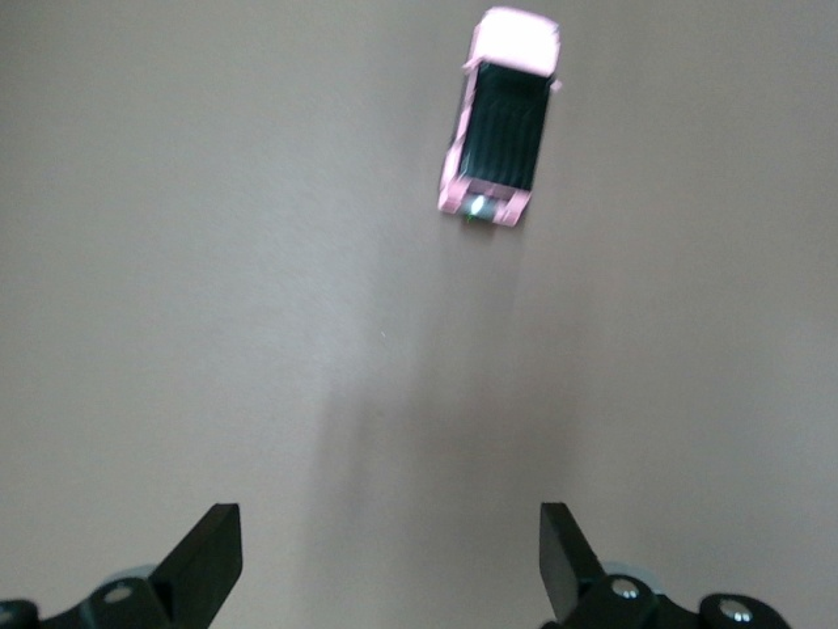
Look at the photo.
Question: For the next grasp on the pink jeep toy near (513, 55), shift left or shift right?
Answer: right

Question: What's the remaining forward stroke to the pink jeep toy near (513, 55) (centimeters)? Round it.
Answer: around 13 centimeters

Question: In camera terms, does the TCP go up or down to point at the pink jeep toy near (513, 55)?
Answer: up

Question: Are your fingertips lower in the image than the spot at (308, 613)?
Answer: no

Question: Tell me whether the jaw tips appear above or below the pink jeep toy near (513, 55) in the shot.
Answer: below

